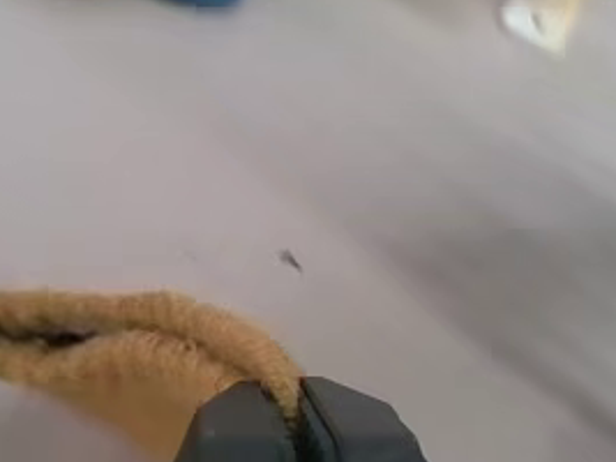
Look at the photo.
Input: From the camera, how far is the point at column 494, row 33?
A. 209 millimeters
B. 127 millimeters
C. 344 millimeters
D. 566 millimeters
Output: D
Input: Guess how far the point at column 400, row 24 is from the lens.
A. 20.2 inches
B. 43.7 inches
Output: A
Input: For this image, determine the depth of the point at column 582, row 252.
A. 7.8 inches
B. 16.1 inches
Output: B
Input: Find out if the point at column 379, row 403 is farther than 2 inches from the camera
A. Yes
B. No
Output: A
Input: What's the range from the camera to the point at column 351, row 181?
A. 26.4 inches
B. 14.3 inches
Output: B
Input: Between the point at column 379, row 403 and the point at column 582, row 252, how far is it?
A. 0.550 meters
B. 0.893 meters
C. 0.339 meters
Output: C
